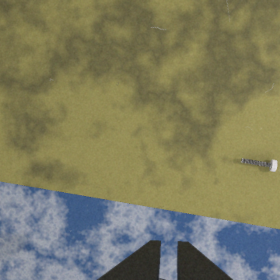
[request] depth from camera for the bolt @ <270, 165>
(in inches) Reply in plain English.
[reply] The distance from the camera to the bolt @ <270, 165> is 7.9 inches.
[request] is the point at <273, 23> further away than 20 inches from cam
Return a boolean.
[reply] false
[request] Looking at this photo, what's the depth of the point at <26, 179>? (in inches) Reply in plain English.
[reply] The photo places the point at <26, 179> at a depth of 9.0 inches.
